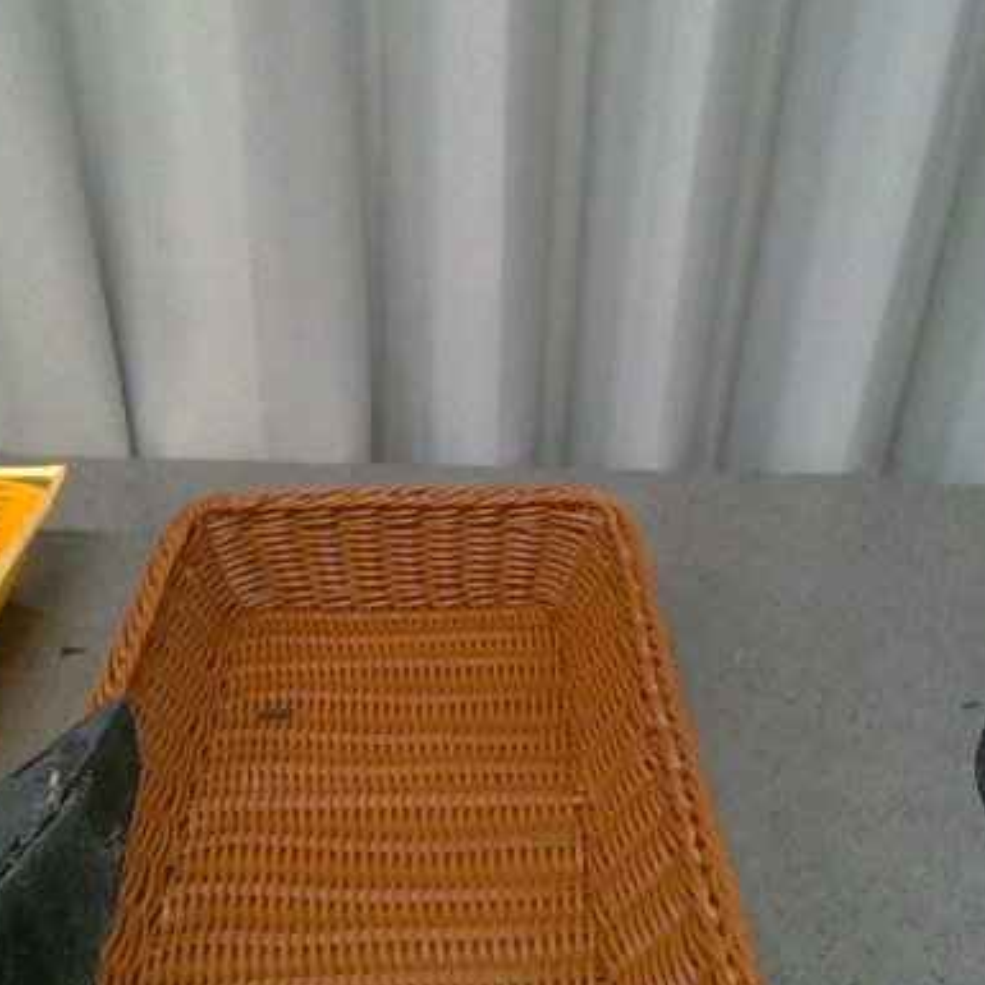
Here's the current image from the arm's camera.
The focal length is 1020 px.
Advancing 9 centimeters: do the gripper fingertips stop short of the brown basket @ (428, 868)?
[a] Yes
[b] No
a

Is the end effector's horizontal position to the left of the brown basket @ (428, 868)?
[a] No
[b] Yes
a

